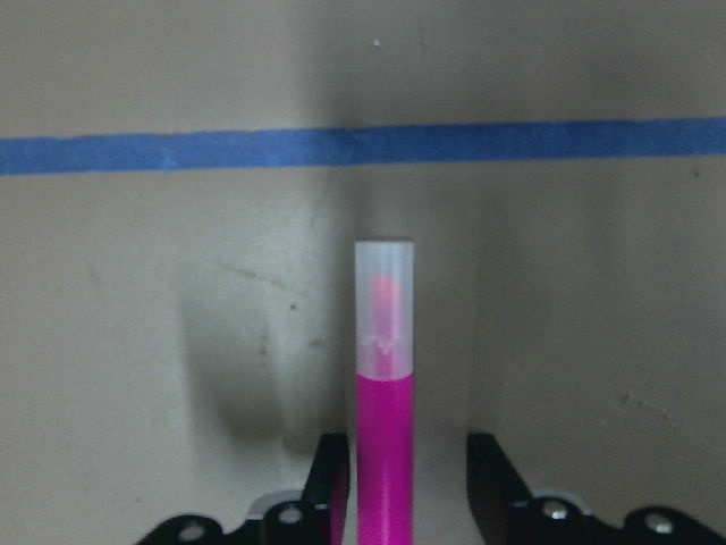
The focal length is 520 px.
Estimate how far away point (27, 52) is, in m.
0.14
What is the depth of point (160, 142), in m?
0.14
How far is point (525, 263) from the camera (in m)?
0.15
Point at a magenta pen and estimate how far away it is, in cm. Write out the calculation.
Position in the image: (383, 263)
Edge pixels: (356, 393), (413, 393)
Apparent size = 413 - 356 = 57 px
True size ~ 1.5 cm
Depth = focal length * true size / apparent size = 520 * 1.5 / 57 = 13.7 cm
